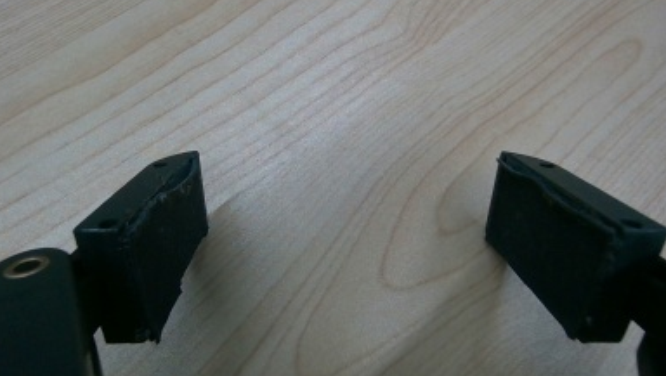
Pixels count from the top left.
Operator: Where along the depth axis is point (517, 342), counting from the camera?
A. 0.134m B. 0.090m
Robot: B
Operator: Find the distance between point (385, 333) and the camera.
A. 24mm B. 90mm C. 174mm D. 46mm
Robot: B
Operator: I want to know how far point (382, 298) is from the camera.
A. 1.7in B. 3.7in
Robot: B
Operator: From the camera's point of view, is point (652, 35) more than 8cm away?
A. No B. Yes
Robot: B
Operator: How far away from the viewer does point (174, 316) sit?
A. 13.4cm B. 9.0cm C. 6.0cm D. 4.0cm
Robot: B
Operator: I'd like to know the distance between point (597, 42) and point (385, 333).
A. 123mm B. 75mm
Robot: A
